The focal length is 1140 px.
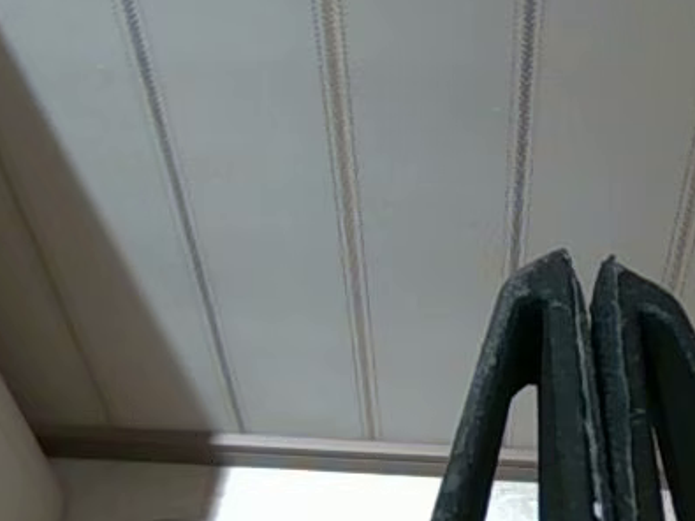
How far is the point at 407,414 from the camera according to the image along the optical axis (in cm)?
104.5

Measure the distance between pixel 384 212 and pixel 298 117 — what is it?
0.337 ft

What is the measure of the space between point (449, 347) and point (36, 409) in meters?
0.42

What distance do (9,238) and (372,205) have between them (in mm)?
296

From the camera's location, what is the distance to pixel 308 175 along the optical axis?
2.714 feet

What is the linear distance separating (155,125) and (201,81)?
0.06 m

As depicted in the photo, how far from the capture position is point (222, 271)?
92.4 centimetres

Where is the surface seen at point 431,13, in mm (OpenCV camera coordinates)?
(54, -149, 704)

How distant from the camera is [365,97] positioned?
30.02 inches

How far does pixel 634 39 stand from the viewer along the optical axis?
0.69 meters

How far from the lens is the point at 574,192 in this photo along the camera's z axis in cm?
79.6

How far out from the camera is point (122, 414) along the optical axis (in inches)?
43.75

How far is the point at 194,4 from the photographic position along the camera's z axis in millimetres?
728

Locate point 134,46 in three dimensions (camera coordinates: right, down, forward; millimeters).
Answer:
(-132, -135, 761)

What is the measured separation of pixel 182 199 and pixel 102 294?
0.15 meters

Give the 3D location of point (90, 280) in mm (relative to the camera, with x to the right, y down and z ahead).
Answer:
(-205, 18, 962)

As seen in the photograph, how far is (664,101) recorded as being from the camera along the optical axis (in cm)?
72.4

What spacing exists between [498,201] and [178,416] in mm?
438
